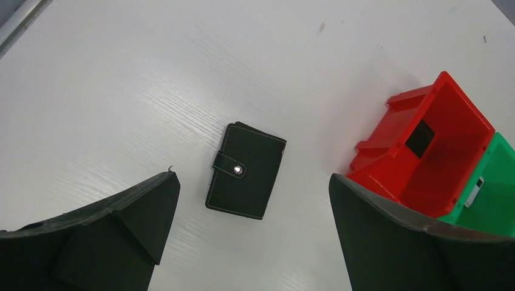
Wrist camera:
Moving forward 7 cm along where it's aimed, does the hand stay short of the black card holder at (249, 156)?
Yes
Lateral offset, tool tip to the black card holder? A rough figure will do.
Left by 1 cm
